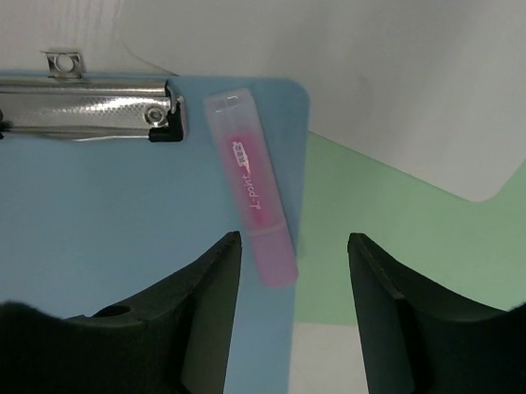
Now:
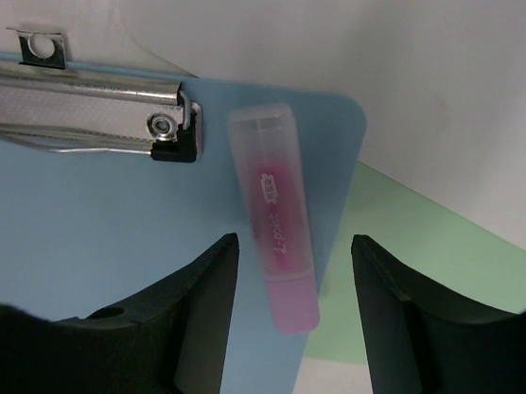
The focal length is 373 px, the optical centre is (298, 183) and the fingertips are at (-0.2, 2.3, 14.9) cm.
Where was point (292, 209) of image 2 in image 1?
[261, 171]
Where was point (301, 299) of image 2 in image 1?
[279, 252]
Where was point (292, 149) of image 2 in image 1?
[254, 121]
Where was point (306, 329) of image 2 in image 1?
[289, 282]
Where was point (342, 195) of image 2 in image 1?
[300, 159]
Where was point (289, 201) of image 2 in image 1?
[257, 164]
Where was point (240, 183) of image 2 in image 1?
[218, 154]
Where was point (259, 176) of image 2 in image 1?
[231, 144]
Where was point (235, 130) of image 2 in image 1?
[210, 110]
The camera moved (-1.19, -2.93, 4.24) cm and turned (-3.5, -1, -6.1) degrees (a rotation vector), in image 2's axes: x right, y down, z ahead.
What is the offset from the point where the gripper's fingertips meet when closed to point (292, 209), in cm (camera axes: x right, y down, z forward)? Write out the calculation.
In image 1: (261, 171)
Lens distortion: small
Corrected for the turn = (261, 171) rotated by (3.5, 1, 6.1) degrees = (270, 145)
Shift in y = 145 − 209 = -64 px
Pixels from centre = 145 − 183 = -38 px
Depth = (focal length × move down − pixels from centre × move ahead) ÷ shift = (373 × (-2.93) − (-38) × 4.24) ÷ (-64) = (-1092.89 − (-161.12)) ÷ (-64) = -931.77 ÷ (-64) = 14.6 cm
Right of the camera = (x − centre x) × depth ÷ focal length = (292 − 298) × 14.6 ÷ 373 = -0.2 cm
Down from the camera = (y − centre y) × depth ÷ focal length = (209 − 183) × 14.6 ÷ 373 = 1.0 cm
From the fingertips = (right, down, depth) − fingertips = (-0.2, 1.0, 14.6) − (-0.2, 2.3, 14.9) = (0.0, -1.3, -0.3) cm
Between the fingers? maybe
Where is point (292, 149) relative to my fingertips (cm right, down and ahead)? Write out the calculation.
In image 1: (254, 121)
Lens distortion: small
Corrected for the turn = (254, 121) rotated by (3.5, 1, 6.1) degrees = (268, 93)
Shift in y = 93 − 149 = -56 px
Pixels from centre = 93 − 183 = -90 px
Depth = (focal length × move down − pixels from centre × move ahead) ÷ shift = (373 × (-2.93) − (-90) × 4.24) ÷ (-56) = (-1092.89 − (-381.6)) ÷ (-56) = -711.29 ÷ (-56) = 12.7 cm
Right of the camera = (x − centre x) × depth ÷ focal length = (292 − 298) × 12.7 ÷ 373 = -0.2 cm
Down from the camera = (y − centre y) × depth ÷ focal length = (149 − 183) × 12.7 ÷ 373 = -1.2 cm
From the fingertips = (right, down, depth) − fingertips = (-0.2, -1.2, 12.7) − (-0.2, 2.3, 14.9) = (0.0, -3.5, -2.2) cm
Between the fingers? no
